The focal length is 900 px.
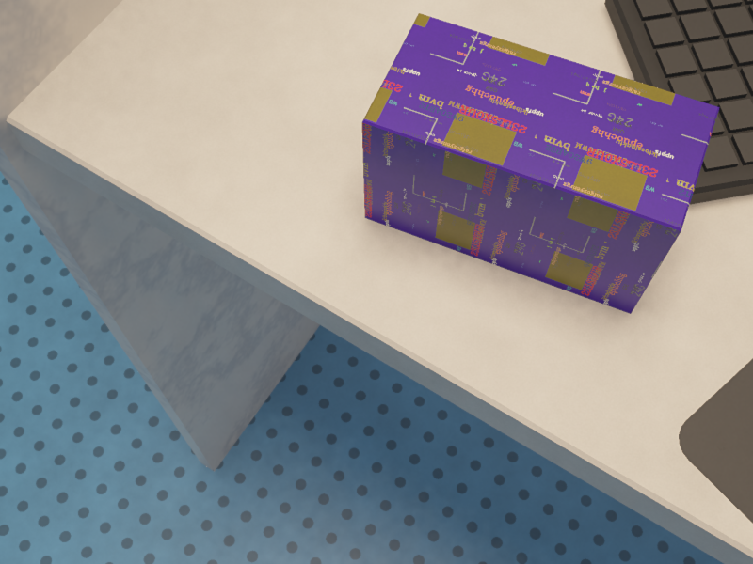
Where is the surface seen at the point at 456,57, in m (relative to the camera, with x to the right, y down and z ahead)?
(0.034, -0.094, 0.378)

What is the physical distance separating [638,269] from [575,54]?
15.4cm

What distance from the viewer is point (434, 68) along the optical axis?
37.6 centimetres

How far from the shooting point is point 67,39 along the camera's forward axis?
47.2cm

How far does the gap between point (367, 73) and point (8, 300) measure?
854mm

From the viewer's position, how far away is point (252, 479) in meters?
1.07

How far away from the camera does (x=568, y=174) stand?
0.35m

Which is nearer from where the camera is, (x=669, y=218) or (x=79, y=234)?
(x=669, y=218)

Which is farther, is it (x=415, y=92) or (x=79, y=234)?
(x=79, y=234)

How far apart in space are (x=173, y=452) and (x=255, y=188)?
711mm

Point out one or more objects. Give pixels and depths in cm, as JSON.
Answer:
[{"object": "box", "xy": [532, 161], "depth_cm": 35.5}]

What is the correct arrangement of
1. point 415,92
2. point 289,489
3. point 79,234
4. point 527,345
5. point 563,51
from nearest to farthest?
1. point 415,92
2. point 527,345
3. point 563,51
4. point 79,234
5. point 289,489

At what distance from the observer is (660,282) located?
0.42 meters

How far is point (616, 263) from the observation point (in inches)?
14.92

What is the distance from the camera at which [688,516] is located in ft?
1.22

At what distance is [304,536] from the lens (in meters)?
1.04

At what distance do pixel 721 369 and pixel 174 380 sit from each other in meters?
0.55

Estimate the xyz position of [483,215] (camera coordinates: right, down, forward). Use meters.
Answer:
(0.046, -0.029, 0.389)
